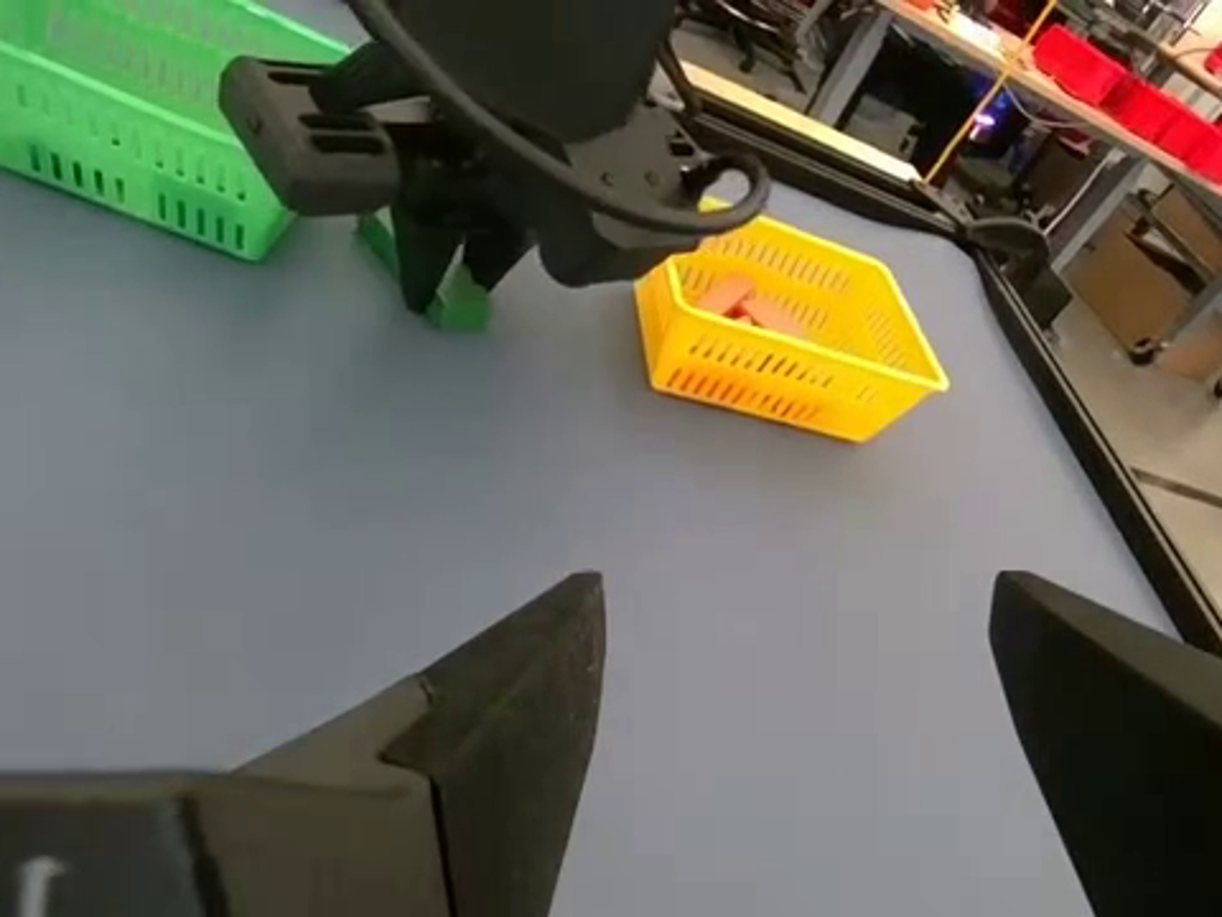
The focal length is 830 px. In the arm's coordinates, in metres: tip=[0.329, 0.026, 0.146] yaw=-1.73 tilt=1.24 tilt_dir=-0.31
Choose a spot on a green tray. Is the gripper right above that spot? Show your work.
Green tray: pixel (62, 87)
Where the gripper would land: below the image
Gap right in the image ≈ -0.204 m
Gap up in the image ≈ 0.206 m
Image right, in the arm's axes = (cos(yaw), sin(yaw)) = (cos(-1.73), sin(-1.73)) = (-0.159, -0.987)
Image up, in the arm's axes = (-sin(yaw), cos(yaw)) = (0.987, -0.159)
Move = gap right · image right + gap up · image up = -0.204 · (-0.159, -0.987) + 0.206 · (0.987, -0.159) = (0.236, 0.169) m
New position = tip + move = (0.329, 0.026) + (0.236, 0.169) = (0.565, 0.195) m
Length of the move = √(0.236² + 0.169²) = 0.290 m
Lined up (within 0.02 m)? 0.290 ≥ 0.02, so no
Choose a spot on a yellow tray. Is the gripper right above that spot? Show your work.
Yellow tray: pixel (836, 383)
Where the gripper would land: below the image
Gap right in the image ≈ 0.099 m
Gap up in the image ≈ 0.249 m
Image right, in the arm's axes = (cos(yaw), sin(yaw)) = (cos(-1.73), sin(-1.73)) = (-0.159, -0.987)
Image up, in the arm's axes = (-sin(yaw), cos(yaw)) = (0.987, -0.159)
Move = gap right · image right + gap up · image up = 0.099 · (-0.159, -0.987) + 0.249 · (0.987, -0.159) = (0.230, -0.137) m
New position = tip + move = (0.329, 0.026) + (0.230, -0.137) = (0.559, -0.111) m
Length of the move = √(0.230² + (-0.137)²) = 0.268 m
Lined up (within 0.02 m)? 0.268 ≥ 0.02, so no
